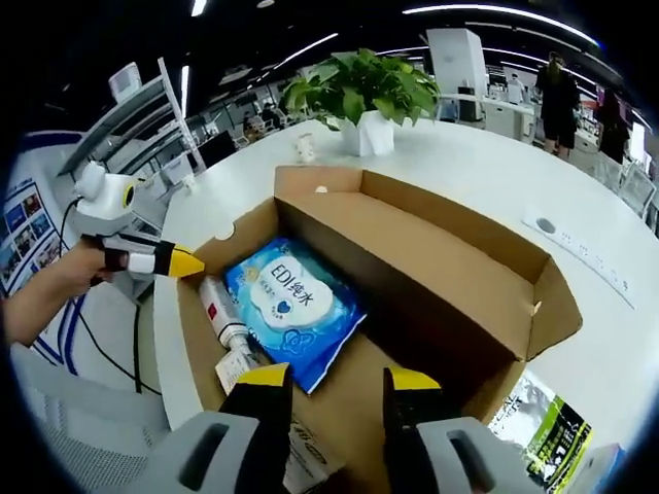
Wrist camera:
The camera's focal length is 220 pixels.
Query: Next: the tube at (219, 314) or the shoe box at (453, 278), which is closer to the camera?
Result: The shoe box, it seems.
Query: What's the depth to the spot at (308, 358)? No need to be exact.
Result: Maybe 177 mm.
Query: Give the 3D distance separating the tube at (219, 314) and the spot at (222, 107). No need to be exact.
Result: I'd say 6565 mm.
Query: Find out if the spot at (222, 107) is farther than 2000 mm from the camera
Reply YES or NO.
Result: YES.
